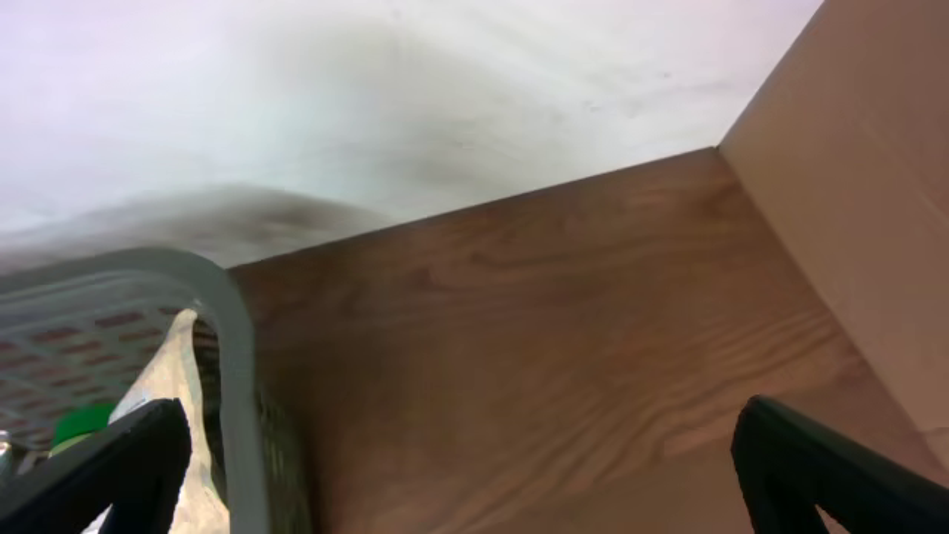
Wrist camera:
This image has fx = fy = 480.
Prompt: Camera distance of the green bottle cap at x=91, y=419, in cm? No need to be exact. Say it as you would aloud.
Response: Thirty-eight centimetres.

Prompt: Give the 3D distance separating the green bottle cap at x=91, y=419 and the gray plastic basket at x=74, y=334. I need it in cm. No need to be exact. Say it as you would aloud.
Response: Thirteen centimetres.

